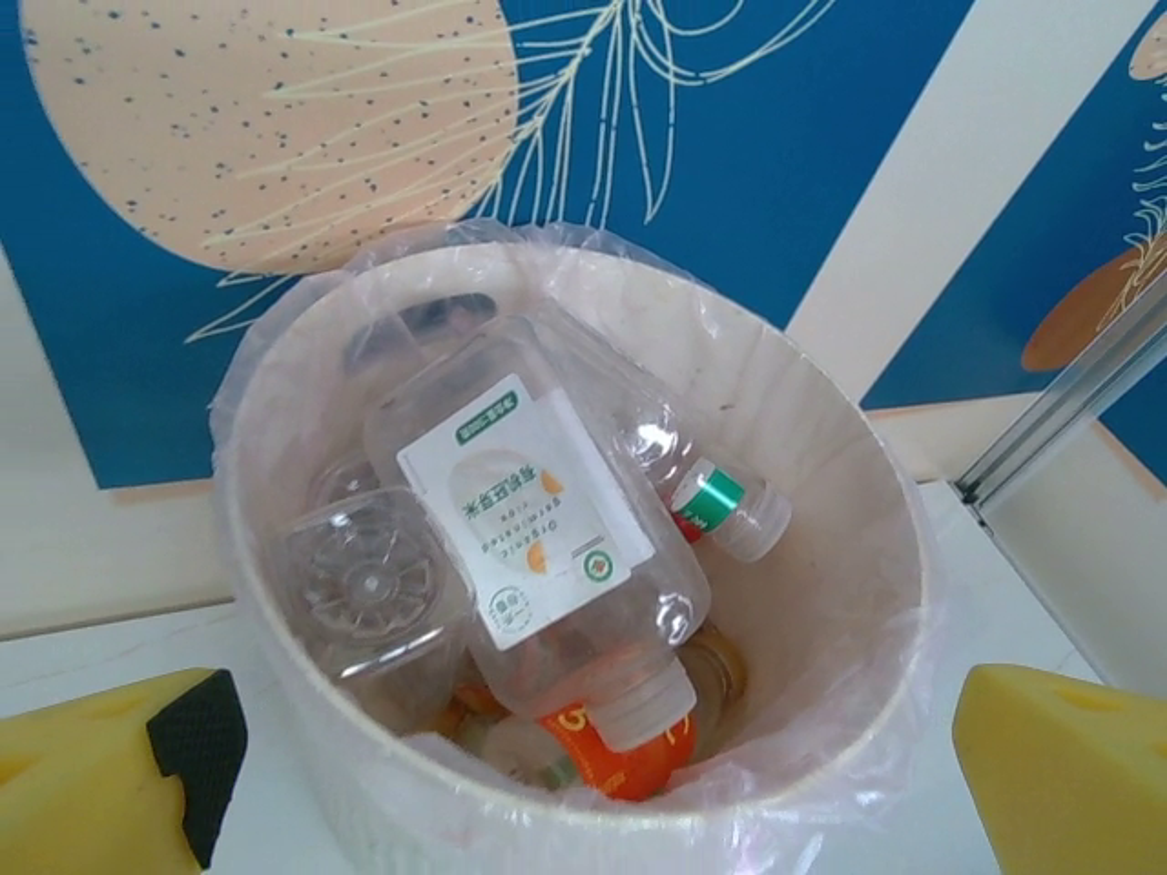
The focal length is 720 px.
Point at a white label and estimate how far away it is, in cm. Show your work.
Location: (524, 496)
Edge pixels: (466, 407), (580, 606)
Size in the image = sqrt((580 - 466)^2 + (606 - 407)^2) = 229 px
True size: about 8.6 cm
Distance = focal length * true size / size in the image = 720 * 8.6 / 229 = 27.0 cm
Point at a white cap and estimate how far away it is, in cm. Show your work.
Location: (626, 720)
Edge pixels: (596, 732), (690, 683)
Size in the image = sqrt((690 - 596)^2 + (732 - 683)^2) = 106 px
True size: about 4.0 cm
Distance = focal length * true size / size in the image = 720 * 4.0 / 106 = 27.2 cm
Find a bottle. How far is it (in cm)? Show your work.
Location: (589, 584)
Edge pixels: (432, 364), (659, 732)
Size in the image = sqrt((659 - 432)^2 + (732 - 364)^2) = 432 px
True size: about 16.6 cm
Distance = focal length * true size / size in the image = 720 * 16.6 / 432 = 27.7 cm
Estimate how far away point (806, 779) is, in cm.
20.5
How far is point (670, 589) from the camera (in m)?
0.27
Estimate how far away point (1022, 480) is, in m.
0.76
